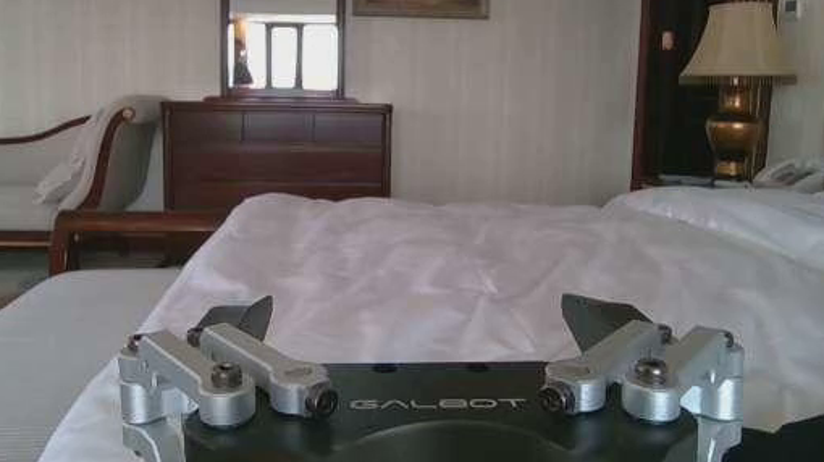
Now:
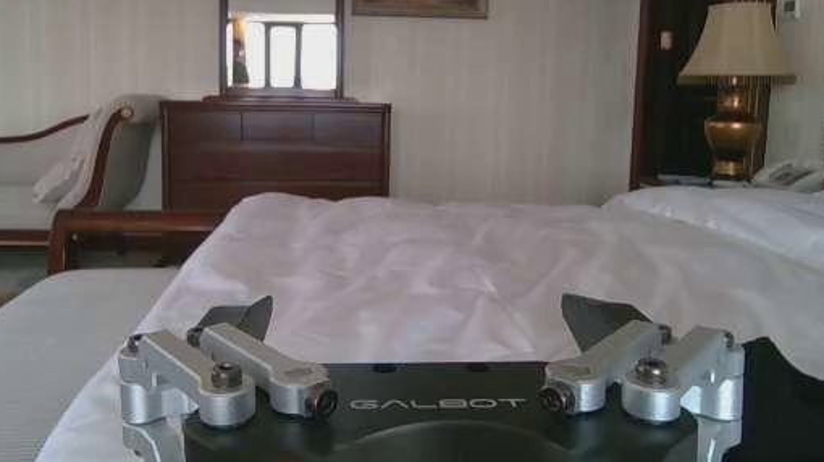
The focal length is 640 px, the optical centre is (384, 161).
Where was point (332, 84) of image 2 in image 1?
[332, 85]
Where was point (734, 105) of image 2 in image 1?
[735, 106]
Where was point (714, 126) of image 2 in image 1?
[716, 127]
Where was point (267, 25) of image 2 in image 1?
[268, 25]
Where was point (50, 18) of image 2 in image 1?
[52, 19]
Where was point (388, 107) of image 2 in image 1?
[389, 107]
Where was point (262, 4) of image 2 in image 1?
[263, 4]
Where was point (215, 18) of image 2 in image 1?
[216, 19]
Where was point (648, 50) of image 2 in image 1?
[649, 51]
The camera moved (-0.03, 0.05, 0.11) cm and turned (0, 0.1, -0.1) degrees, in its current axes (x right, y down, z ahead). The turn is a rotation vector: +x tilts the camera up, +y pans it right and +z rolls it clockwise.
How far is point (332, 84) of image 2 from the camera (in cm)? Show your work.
Same point in image 1: (332, 85)
Lens distortion: small
With the camera's turn undone = (332, 85) rotated by (0, -0.1, 0.1) degrees = (331, 85)
Disparity in x = 331 - 332 = -1 px, too small to triangulate
Estimated depth ≈ 366.9 cm
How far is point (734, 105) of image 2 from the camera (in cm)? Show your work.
Same point in image 1: (735, 106)
Lens distortion: small
With the camera's turn undone = (735, 106) rotated by (0, -0.1, 0.1) degrees = (734, 107)
Disparity in y = 107 - 105 = 2 px, too small to triangulate
Estimated depth ≈ 261.8 cm
